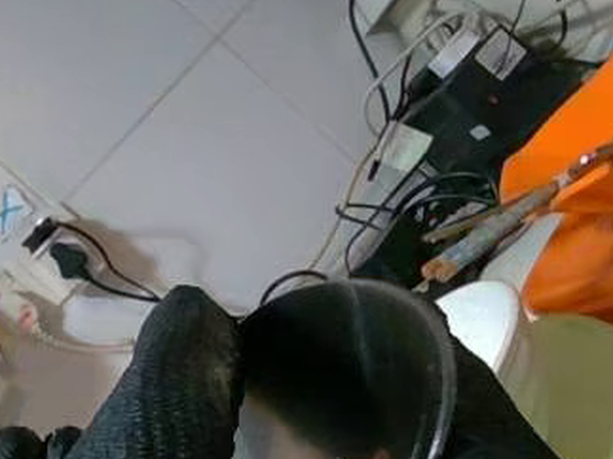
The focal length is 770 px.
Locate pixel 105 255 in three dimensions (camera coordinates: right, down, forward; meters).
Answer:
(-0.223, 0.028, 0.815)

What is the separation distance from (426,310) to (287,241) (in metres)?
0.786

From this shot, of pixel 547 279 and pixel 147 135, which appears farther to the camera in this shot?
pixel 147 135

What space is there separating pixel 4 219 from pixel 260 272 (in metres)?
0.292

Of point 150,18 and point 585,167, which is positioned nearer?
point 585,167

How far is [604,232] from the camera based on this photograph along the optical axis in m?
0.422

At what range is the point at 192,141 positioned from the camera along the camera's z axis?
0.864 m

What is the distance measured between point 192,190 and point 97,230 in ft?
0.381

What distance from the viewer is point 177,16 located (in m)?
0.878

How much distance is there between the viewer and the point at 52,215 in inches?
32.35

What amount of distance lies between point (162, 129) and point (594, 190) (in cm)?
60.9

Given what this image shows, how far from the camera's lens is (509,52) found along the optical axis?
2.309 ft

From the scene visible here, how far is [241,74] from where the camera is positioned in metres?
0.882

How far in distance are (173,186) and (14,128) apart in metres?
0.191

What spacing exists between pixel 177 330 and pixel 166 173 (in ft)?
2.596

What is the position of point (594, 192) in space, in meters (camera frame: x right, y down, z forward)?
(0.123, -0.016, 0.336)

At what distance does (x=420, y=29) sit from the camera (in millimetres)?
883

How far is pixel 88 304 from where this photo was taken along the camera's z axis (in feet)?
2.682

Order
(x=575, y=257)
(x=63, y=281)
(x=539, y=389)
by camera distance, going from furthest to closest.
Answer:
(x=63, y=281) → (x=575, y=257) → (x=539, y=389)

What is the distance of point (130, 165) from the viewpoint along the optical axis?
84.9 cm

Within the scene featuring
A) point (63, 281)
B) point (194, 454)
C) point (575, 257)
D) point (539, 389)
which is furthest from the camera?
point (63, 281)

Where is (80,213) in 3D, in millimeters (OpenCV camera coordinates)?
(-255, -19, 832)
